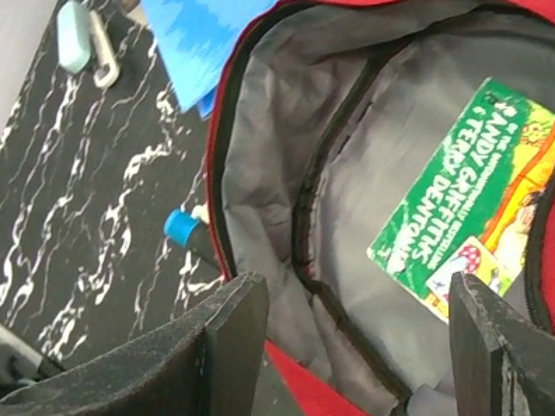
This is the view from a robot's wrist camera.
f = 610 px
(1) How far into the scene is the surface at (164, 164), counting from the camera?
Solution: about 0.608 m
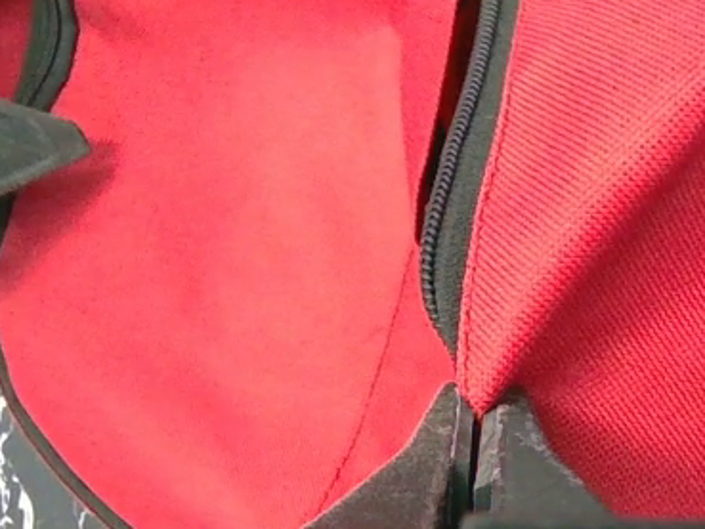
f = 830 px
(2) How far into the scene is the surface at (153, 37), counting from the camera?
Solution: about 0.315 m
